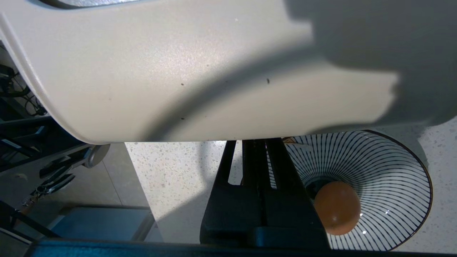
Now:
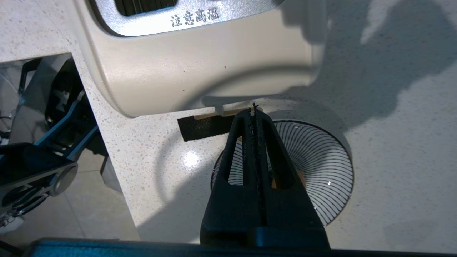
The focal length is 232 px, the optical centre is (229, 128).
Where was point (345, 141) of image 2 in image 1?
[422, 154]
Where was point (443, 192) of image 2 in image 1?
out of view
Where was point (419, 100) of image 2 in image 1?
out of view
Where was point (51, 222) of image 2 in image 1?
[92, 186]
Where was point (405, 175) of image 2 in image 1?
out of view
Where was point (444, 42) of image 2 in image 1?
out of view
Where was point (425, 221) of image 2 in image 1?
out of view
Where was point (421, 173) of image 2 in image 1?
out of view
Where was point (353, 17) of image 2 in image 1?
out of view
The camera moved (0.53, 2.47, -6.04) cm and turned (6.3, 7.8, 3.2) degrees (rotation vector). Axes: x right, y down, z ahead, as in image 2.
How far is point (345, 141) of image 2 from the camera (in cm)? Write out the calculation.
In image 1: (422, 154)
Lens distortion: small
Without the rotation = (422, 154) rotated by (-6.3, -7.8, -3.2) degrees = (378, 167)
Disparity in x = 378 - 345 = 33 px
Pixels from centre = 378 - 229 = 149 px
Depth = (focal length · move right - pixels from centre · move ahead) / disparity = (232 · 0.53 - 149 · (-6.04)) / 33 = (122.96 - (-899.96)) / 33 = 1022.92 / 33 = 31.0 cm
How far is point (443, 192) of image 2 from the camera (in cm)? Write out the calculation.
In image 1: out of view, so can't triangulate
Depth ≈ 32.9 cm
